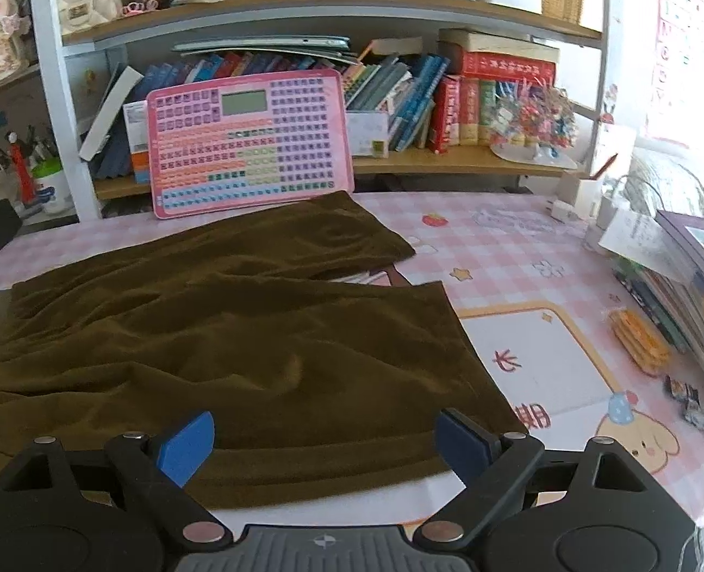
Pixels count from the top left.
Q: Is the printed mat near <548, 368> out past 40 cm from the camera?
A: no
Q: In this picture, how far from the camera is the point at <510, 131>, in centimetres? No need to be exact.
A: 66 cm
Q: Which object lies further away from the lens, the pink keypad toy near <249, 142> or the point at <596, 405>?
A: the pink keypad toy near <249, 142>
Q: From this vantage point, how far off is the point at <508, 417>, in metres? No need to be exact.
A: 0.28 m
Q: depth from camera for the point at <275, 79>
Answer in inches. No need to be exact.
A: 23 in
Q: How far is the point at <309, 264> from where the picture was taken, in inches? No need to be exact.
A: 17 in
